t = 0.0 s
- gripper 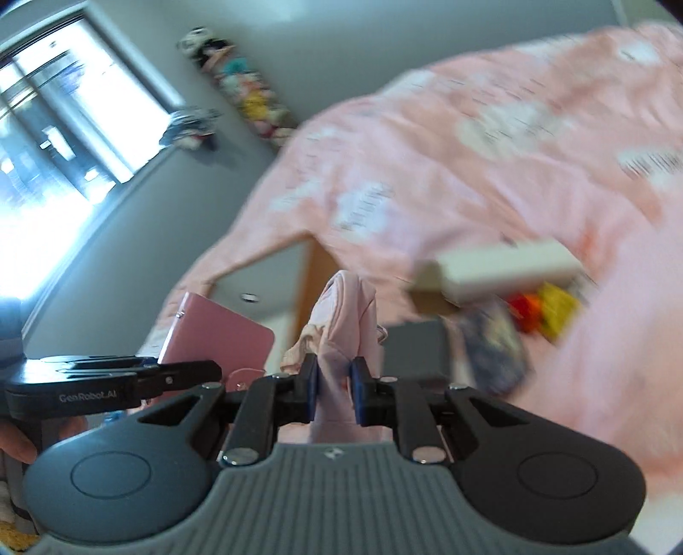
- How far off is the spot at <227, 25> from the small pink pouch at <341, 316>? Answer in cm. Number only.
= 238.1
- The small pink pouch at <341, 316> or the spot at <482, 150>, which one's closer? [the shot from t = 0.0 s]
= small pink pouch at <341, 316>
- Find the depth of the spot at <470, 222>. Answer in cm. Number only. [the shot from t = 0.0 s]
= 38.9
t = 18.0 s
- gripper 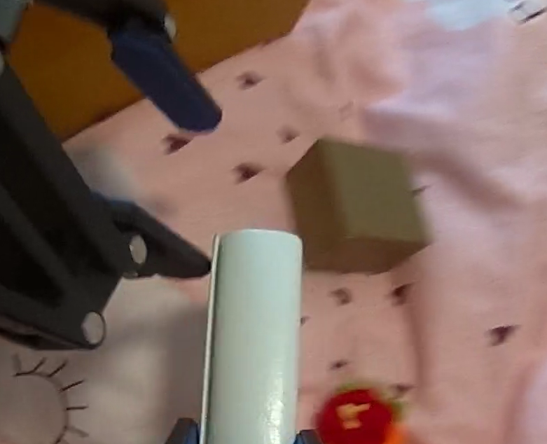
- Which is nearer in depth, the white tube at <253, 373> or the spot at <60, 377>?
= white tube at <253, 373>
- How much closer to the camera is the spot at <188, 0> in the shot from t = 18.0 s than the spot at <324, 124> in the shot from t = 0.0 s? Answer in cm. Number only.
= 84.0
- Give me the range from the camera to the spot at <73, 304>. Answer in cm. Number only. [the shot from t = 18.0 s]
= 10.6
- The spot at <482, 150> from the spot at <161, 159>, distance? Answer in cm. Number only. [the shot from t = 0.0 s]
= 167.6
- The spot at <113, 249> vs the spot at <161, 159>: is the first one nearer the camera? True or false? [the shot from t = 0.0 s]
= true
